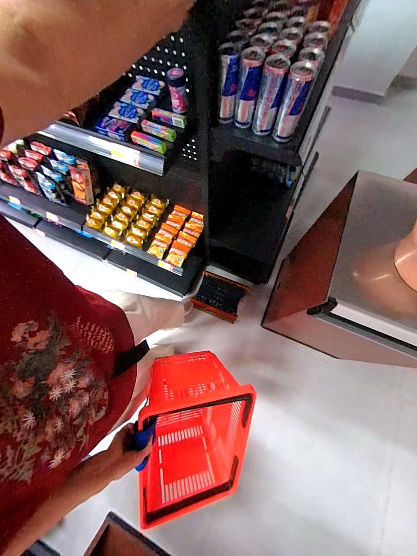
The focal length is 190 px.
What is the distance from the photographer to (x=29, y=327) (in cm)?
20.0

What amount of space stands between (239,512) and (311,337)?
111.9cm

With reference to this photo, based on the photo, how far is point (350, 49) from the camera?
1579 millimetres

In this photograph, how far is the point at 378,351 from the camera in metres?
1.10

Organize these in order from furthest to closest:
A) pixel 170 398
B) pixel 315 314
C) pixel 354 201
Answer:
pixel 354 201 > pixel 315 314 > pixel 170 398

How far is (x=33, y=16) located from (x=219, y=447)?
3.765ft

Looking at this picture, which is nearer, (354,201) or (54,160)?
(354,201)

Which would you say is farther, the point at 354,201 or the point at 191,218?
the point at 191,218

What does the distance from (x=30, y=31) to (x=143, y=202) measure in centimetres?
104.0

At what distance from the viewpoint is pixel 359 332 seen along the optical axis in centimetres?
57.8

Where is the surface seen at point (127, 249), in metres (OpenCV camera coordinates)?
(-0.474, -0.169, 1.118)

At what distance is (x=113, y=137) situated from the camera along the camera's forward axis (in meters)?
0.53

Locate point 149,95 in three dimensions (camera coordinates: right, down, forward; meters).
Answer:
(-0.174, -0.539, 0.564)

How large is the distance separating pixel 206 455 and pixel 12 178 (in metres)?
1.80

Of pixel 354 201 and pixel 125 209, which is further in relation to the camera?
pixel 125 209

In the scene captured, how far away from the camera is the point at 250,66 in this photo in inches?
16.38

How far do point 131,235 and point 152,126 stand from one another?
2.182 ft

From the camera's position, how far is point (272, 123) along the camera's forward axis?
489mm

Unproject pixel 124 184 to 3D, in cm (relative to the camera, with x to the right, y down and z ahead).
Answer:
(-52.4, -58.6, 119.0)

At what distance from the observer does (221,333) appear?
133.4 centimetres

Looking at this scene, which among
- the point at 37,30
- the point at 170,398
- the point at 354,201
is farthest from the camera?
the point at 354,201

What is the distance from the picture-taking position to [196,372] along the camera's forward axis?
25.47 inches

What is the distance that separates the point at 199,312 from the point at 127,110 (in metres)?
1.12
